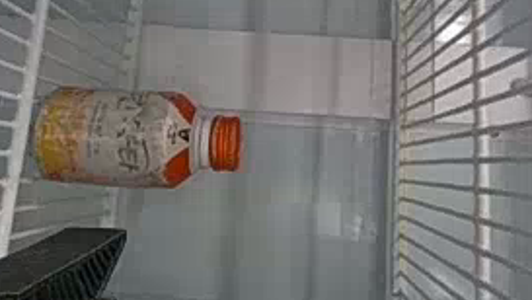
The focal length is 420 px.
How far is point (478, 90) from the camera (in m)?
0.258
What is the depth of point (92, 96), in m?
0.278
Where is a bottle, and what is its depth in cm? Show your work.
Position in the image: (133, 139)
Endpoints: (134, 187), (138, 92)
Span in the image = sqrt((138 - 134)**2 + (187 - 92)**2) = 95 px
Actual span ~ 6.2 cm
Depth = focal length * actual span / span in the image = 420 * 6.2 / 95 = 27.4 cm
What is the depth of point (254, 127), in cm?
43.3
